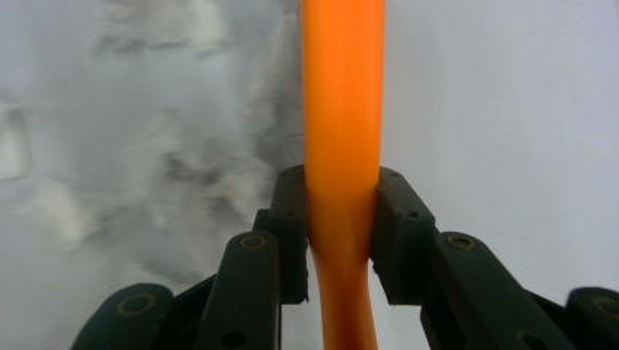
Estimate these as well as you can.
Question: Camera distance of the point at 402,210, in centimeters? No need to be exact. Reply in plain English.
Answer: The z-distance from the camera to the point at 402,210 is 8 centimeters.

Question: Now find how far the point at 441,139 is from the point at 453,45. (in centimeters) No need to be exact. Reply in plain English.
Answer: Measured in 3D, the distance from the point at 453,45 to the point at 441,139 is 5 centimeters.

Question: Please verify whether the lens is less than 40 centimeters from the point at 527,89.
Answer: Yes.

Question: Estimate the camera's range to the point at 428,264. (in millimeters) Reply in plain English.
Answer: The camera is separated from the point at 428,264 by 75 millimeters.

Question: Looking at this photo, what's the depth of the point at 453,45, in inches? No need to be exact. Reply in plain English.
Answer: The z-distance from the camera to the point at 453,45 is 7 inches.

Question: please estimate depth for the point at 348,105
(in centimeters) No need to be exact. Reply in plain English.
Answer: Seen from the camera, the point at 348,105 lies at a depth of 8 centimeters.

